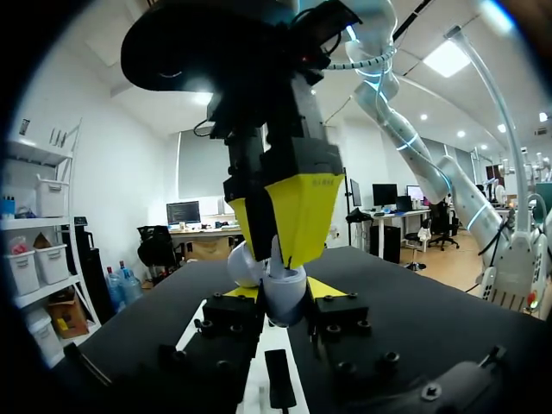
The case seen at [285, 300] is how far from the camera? 8.2 cm from the camera.
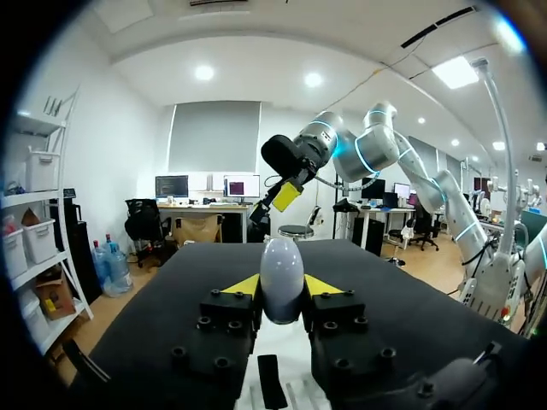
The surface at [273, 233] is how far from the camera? 297.1 cm from the camera.
